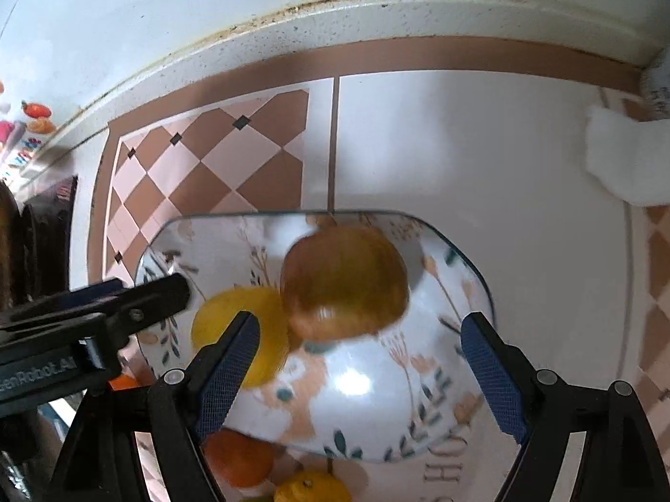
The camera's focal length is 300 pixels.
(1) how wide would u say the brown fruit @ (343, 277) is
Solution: 6 cm
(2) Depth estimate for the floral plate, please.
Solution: 17 cm
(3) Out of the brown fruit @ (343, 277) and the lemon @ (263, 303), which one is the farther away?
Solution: the lemon
